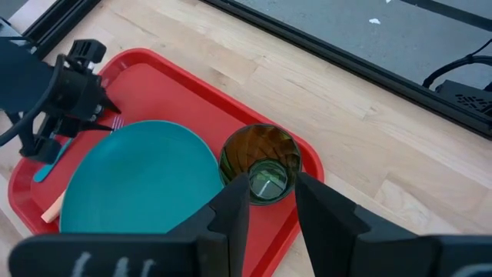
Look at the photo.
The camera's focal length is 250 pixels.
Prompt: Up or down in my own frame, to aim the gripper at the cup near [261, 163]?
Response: down

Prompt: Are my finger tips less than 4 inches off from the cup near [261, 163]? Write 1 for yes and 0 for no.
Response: 0

